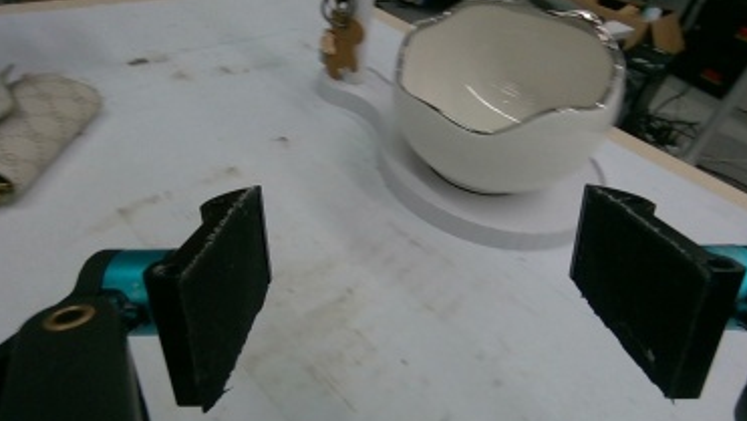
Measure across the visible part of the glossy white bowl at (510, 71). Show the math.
True size ~ 12.3 cm
Edges: (395, 96), (621, 96)
Apparent size = 621 - 395 = 226 px
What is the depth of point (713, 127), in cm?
152.9
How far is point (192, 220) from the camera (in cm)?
25.0
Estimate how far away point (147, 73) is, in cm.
36.5
